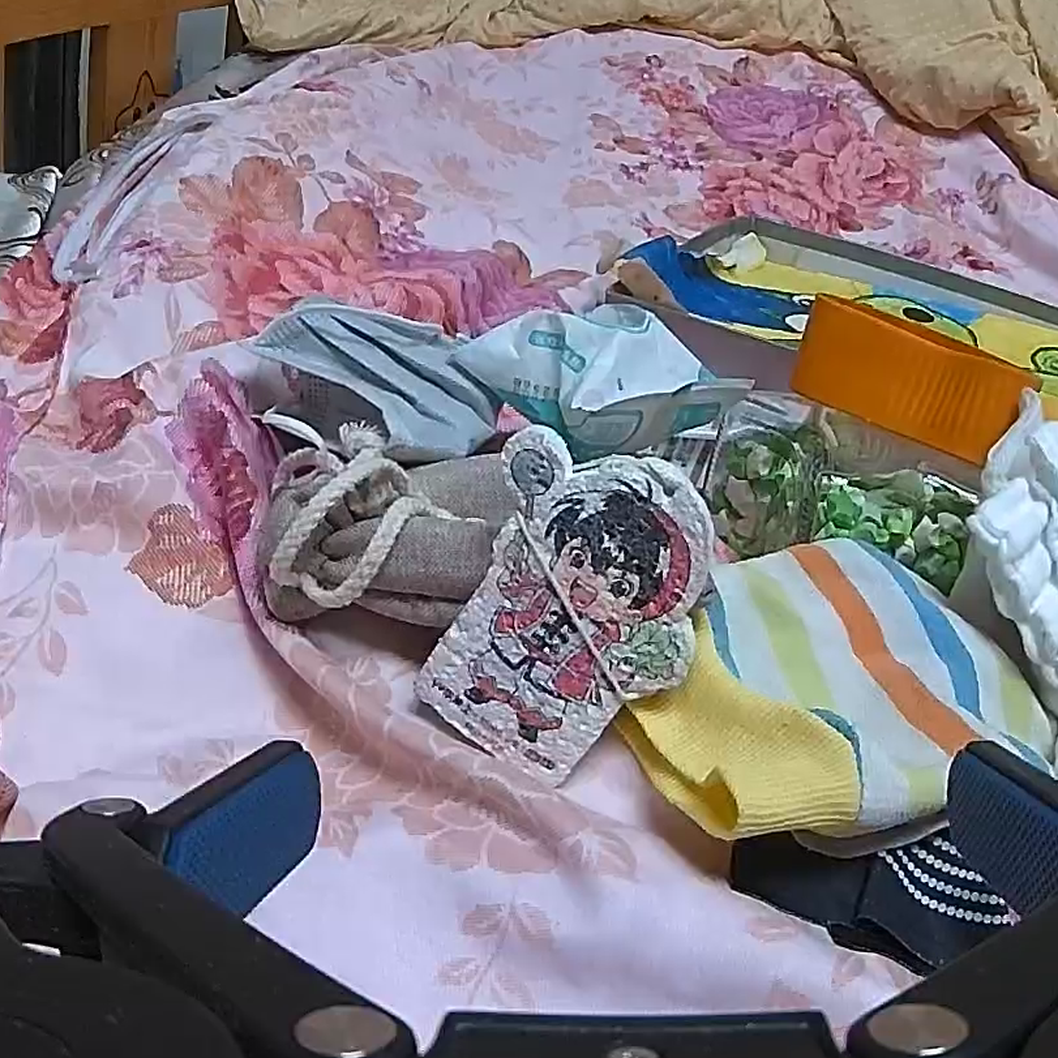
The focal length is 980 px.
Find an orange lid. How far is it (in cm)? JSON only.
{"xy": [922, 385], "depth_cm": 36.3}
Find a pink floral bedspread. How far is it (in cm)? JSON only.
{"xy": [52, 626], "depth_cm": 27.6}
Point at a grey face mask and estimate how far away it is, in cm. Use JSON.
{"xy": [358, 367], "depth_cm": 34.6}
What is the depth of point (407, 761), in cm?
26.3
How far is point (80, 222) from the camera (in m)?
0.43
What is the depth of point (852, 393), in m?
0.37
